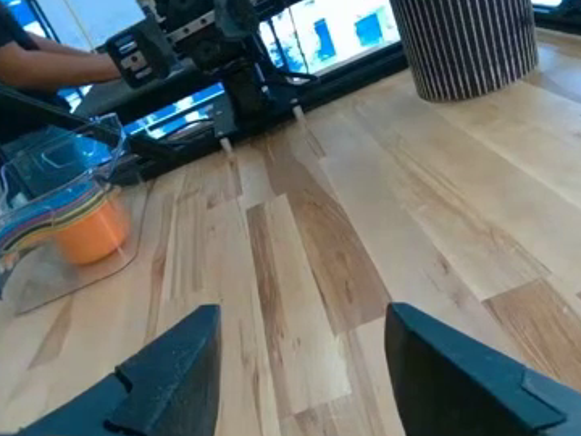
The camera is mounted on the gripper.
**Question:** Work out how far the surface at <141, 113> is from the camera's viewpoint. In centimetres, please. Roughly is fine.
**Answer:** 110 centimetres

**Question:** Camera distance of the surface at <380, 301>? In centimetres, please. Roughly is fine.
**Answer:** 35 centimetres

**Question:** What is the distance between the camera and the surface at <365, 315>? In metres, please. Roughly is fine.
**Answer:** 0.34 metres

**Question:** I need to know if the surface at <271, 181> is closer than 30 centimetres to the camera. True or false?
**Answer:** false

